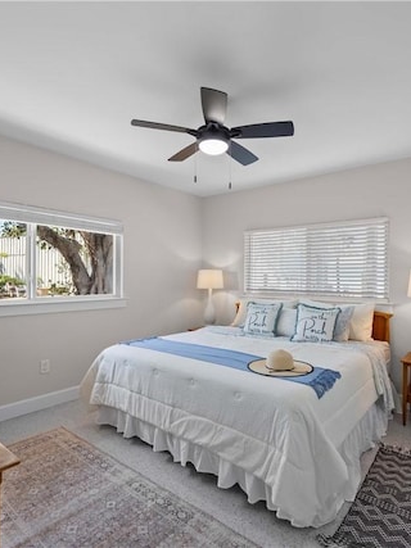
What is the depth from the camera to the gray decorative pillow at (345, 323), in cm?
331.6
